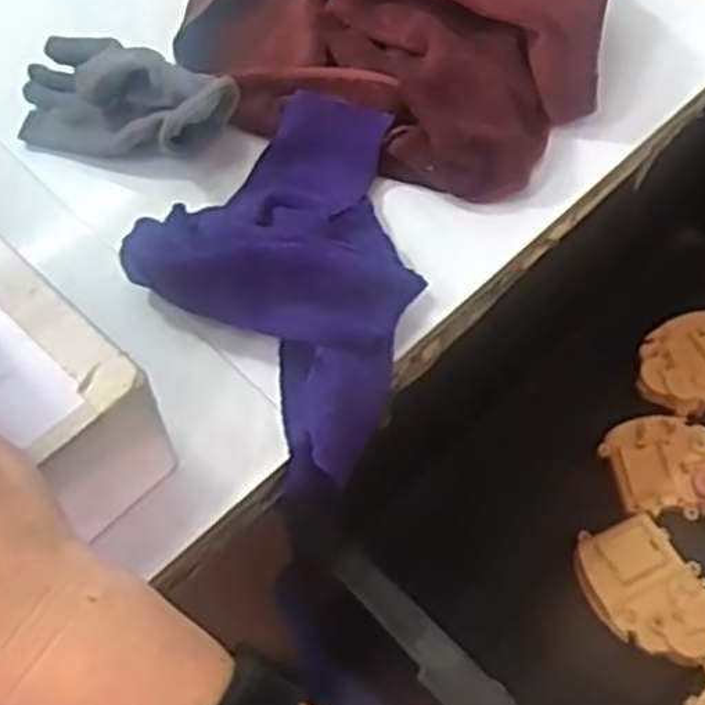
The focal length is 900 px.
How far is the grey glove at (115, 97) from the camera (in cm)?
48.3
